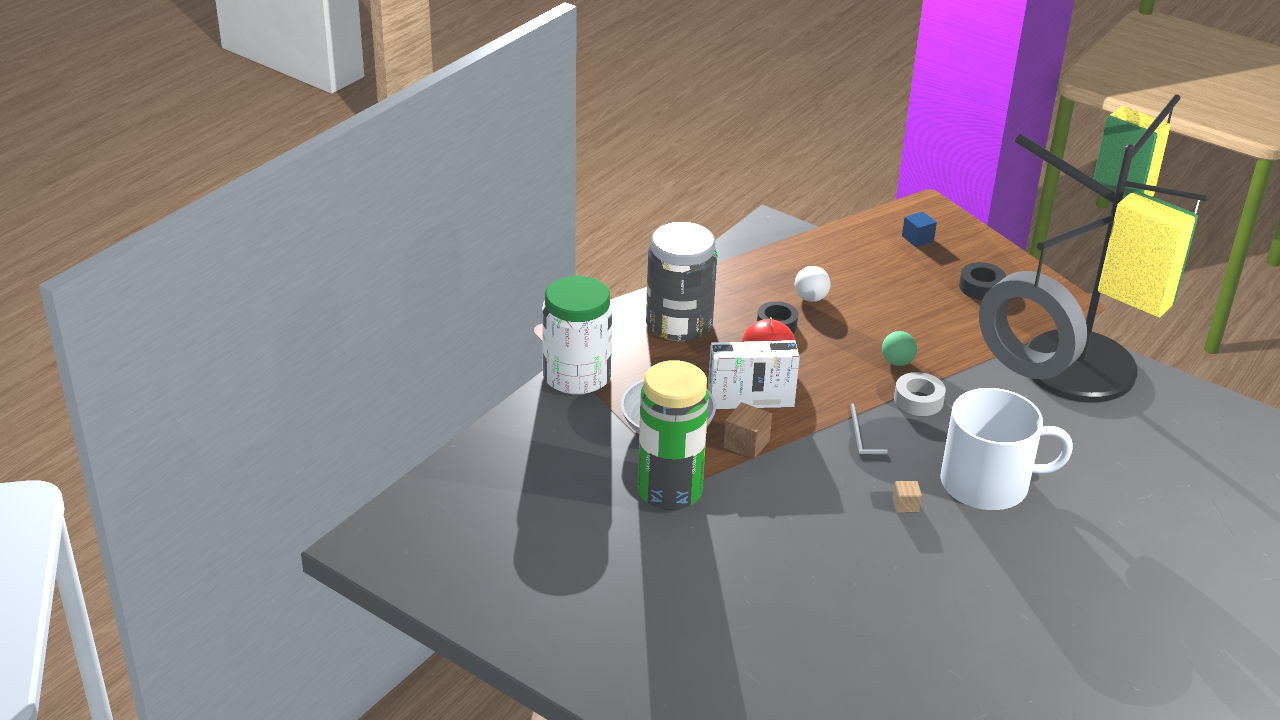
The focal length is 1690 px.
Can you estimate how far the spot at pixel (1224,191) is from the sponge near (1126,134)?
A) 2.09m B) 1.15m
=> A)
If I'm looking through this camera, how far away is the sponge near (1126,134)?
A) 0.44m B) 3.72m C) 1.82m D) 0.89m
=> C)
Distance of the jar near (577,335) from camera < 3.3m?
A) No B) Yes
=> B)
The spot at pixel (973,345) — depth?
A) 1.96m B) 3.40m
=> A)
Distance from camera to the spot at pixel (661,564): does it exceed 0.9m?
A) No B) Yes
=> B)
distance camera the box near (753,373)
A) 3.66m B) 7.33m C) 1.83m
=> C)
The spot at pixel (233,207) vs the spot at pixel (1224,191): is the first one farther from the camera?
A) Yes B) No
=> B)
